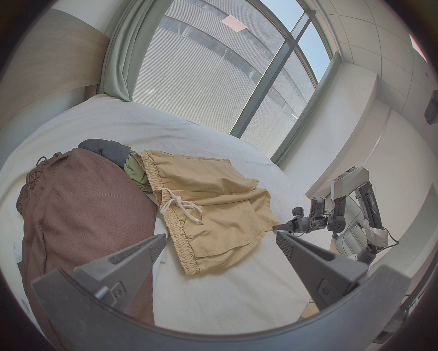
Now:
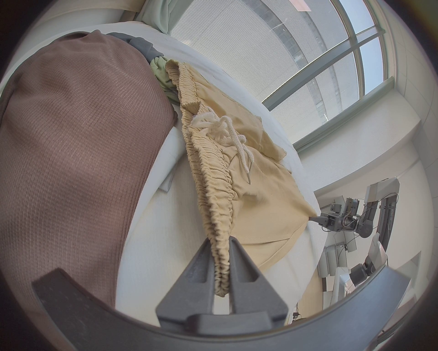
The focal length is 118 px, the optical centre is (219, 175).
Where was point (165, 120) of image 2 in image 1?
[149, 218]
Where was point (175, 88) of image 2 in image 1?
[147, 180]
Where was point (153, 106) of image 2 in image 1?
[139, 213]
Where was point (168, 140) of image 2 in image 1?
[156, 231]
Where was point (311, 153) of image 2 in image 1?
[291, 157]
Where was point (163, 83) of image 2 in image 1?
[139, 182]
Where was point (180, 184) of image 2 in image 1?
[172, 255]
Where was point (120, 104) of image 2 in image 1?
[122, 226]
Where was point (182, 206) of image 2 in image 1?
[176, 268]
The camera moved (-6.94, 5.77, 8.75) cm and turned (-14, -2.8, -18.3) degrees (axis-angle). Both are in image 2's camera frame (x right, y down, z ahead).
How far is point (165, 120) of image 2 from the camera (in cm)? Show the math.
Match in image 1: (149, 218)
Lens distortion: too large to triangulate
Depth ≈ 13.3 cm
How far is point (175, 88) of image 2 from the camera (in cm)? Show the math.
Match in image 1: (147, 180)
Lens distortion: too large to triangulate
Depth ≈ 17.6 cm
